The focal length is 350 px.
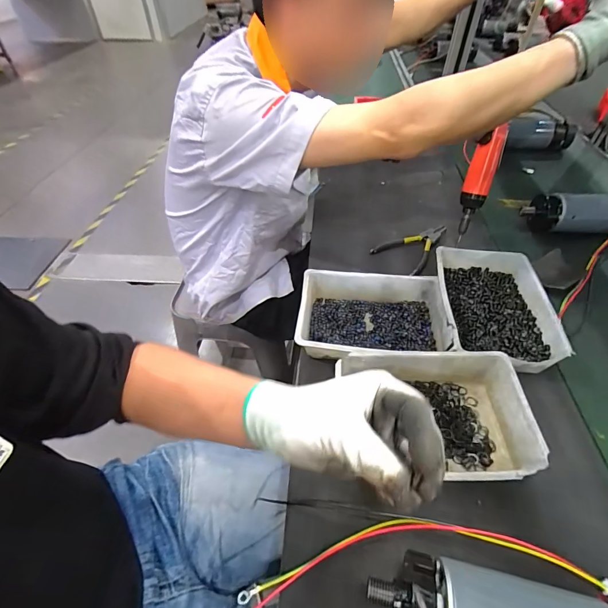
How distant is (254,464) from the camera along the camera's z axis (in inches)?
21.27

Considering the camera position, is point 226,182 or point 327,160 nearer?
point 327,160

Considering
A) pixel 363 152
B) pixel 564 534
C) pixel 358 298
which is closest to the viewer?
pixel 564 534

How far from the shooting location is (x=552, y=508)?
0.357 meters

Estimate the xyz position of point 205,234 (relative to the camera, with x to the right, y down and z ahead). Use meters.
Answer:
(-0.200, -0.141, 0.701)

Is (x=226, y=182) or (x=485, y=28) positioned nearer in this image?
(x=226, y=182)

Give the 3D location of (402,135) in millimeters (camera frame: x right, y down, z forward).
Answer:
(117, -202, 414)

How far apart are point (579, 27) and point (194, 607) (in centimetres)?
78.0

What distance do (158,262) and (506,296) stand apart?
1682 mm

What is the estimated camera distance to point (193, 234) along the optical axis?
71.1 cm

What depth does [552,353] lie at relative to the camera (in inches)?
17.53

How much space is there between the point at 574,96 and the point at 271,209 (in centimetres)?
111.2

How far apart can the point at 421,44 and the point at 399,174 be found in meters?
1.337

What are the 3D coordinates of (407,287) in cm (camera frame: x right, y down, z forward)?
(15.9, -2.5, 53.1)

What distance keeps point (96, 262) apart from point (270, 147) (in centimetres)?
165.6

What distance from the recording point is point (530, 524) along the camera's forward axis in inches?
13.52

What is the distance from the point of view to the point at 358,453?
0.705ft

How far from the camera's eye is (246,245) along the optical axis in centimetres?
67.3

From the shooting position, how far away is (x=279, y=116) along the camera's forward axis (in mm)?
456

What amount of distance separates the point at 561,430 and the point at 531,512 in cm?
11.9

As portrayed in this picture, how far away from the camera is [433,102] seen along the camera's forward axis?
381 mm

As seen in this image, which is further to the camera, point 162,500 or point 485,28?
point 485,28

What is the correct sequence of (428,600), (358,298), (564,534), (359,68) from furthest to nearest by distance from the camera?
(359,68), (358,298), (564,534), (428,600)
